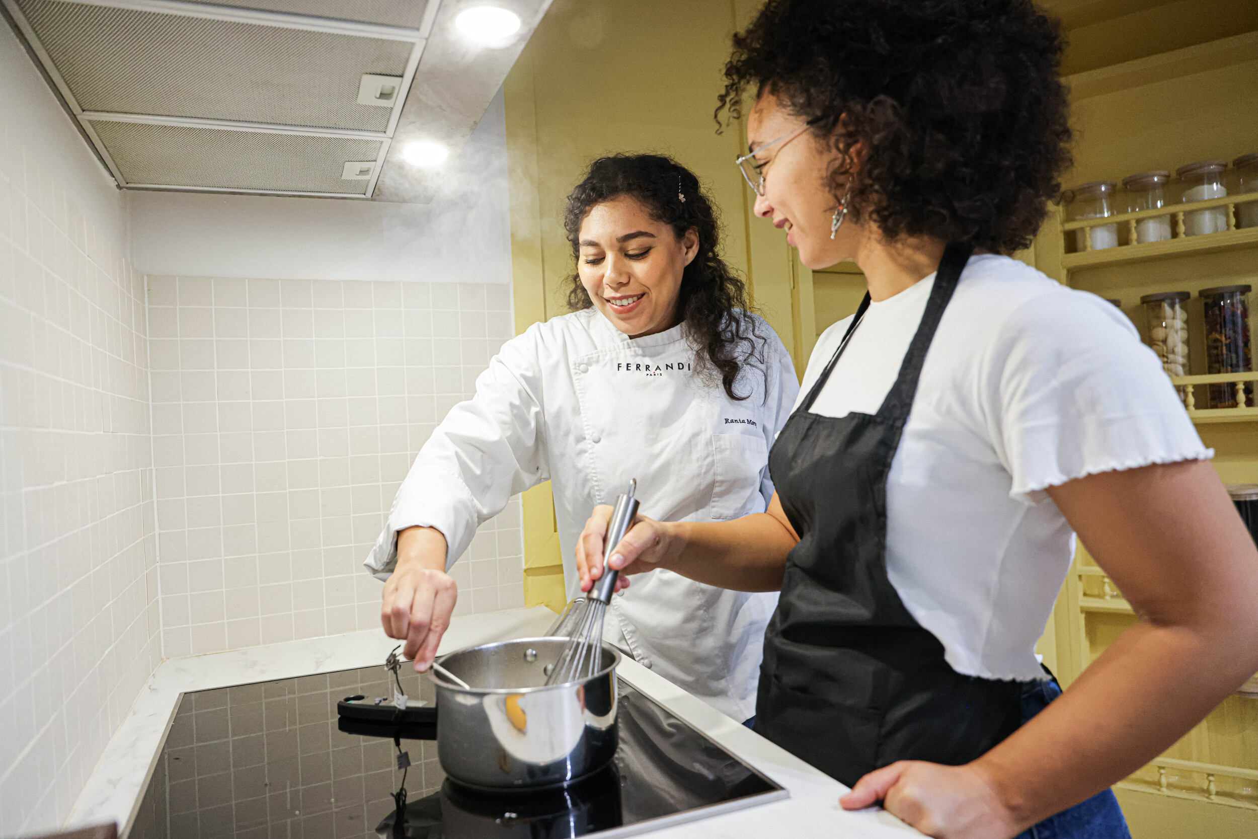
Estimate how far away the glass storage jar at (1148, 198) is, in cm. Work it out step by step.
Edge pixels: (1146, 171), (1146, 242)
True span ≈ 20.1 cm
Span in pixels = 242 - 171 = 71 px
Focal length ≈ 780 px
Depth = focal length · true span / span in pixels = 780 · 20.1 / 71 = 220.8 cm
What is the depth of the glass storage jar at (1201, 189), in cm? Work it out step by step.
Edge pixels: (1202, 160), (1202, 234)
True span ≈ 20.2 cm
Span in pixels = 234 - 160 = 74 px
Depth = focal length · true span / span in pixels = 780 · 20.2 / 74 = 212.9 cm
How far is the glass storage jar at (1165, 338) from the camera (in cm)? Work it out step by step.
Edge pixels: (1172, 291), (1172, 375)
True span ≈ 23.6 cm
Span in pixels = 375 - 291 = 84 px
Depth = focal length · true span / span in pixels = 780 · 23.6 / 84 = 219.1 cm
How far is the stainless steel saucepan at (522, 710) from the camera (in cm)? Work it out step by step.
Edge pixels: (437, 712), (616, 712)
True span ≈ 17.3 cm
Span in pixels = 616 - 437 = 179 px
Depth = focal length · true span / span in pixels = 780 · 17.3 / 179 = 75.4 cm
